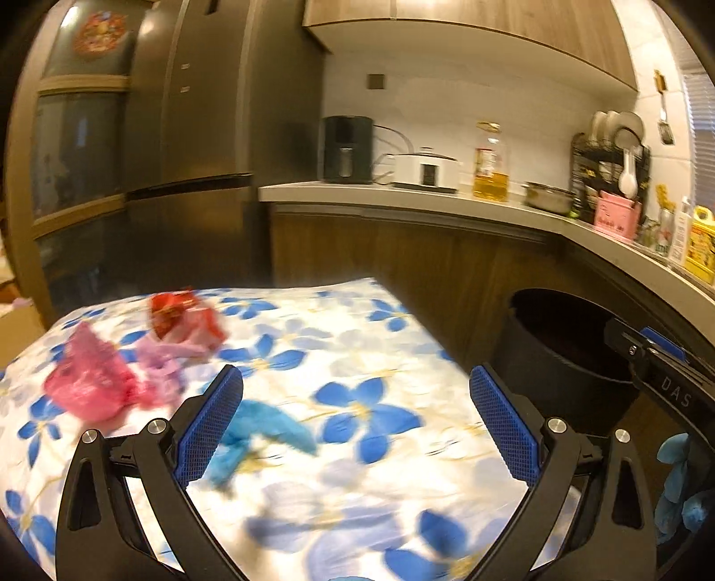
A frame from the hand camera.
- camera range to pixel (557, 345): 354 millimeters
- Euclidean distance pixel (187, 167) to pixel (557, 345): 1093 millimeters
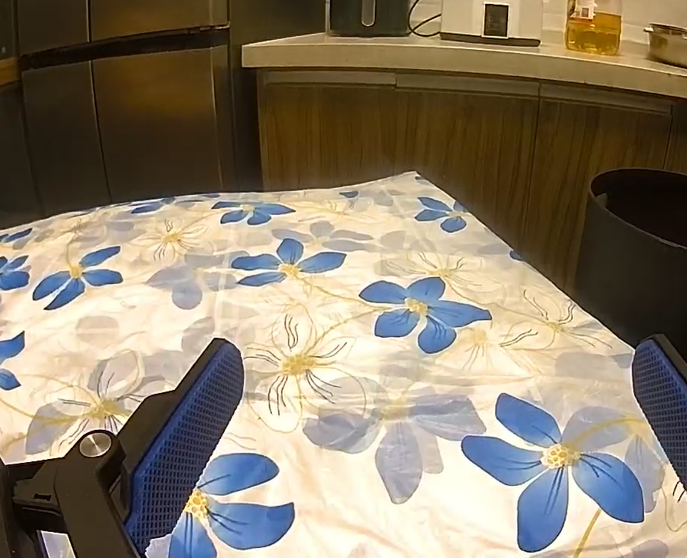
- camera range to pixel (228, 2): 850 millimeters
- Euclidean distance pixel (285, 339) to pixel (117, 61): 905 millimeters
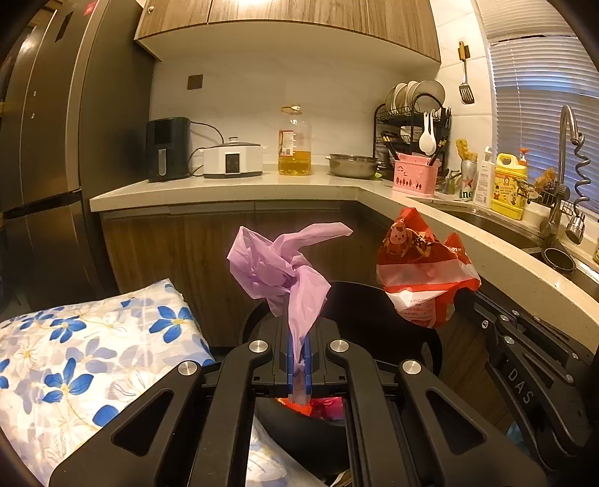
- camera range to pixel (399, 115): 958 millimeters
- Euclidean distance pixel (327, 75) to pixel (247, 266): 1381 millimeters
